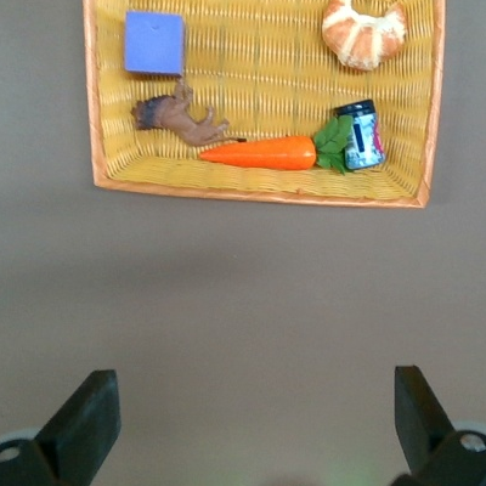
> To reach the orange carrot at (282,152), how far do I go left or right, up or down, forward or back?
In the tool frame, the orange carrot at (282,152) is offset from the fingertips by 0.2 inches to the right, 2.9 inches up and 16.6 inches forward.
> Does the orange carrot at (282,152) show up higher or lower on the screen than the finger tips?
The orange carrot at (282,152) is higher in the frame.
